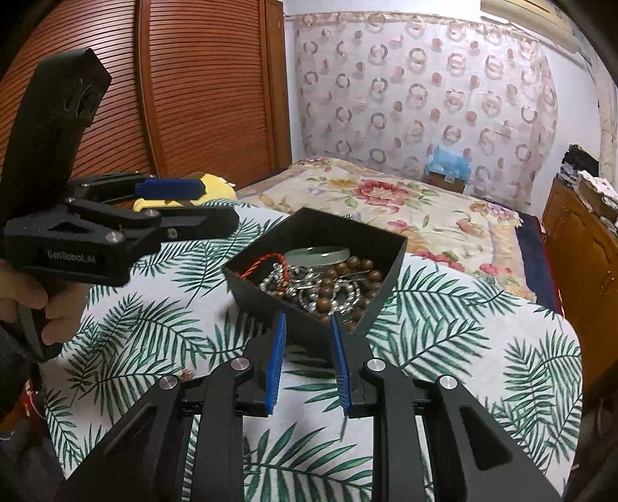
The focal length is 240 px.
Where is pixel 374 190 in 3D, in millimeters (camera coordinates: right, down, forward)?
(332, -351, 1117)

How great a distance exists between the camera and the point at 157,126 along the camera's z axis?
0.655 meters

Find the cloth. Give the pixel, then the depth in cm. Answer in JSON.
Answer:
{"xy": [162, 316], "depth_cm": 22.6}

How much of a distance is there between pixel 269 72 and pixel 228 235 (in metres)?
1.352

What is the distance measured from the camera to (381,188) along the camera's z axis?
3.721 ft

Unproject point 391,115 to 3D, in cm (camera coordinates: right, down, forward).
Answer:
(68.5, -119.2, 160.7)

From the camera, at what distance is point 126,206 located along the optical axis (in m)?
0.694

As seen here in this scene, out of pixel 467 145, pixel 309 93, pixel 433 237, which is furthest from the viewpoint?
pixel 309 93

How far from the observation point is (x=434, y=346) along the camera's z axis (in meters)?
0.183

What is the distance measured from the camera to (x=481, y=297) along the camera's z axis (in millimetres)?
214

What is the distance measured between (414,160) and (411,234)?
1.327 m

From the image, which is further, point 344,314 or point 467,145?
point 467,145

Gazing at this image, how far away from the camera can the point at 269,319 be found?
19.9 centimetres

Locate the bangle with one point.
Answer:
(317,256)

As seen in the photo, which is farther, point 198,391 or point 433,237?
point 433,237

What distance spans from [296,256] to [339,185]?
3.349 ft

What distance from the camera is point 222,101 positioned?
0.869m

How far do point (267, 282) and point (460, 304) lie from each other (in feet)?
0.688

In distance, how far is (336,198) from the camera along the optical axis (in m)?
1.045

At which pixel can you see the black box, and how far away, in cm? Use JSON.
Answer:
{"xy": [317, 224], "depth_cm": 27.2}
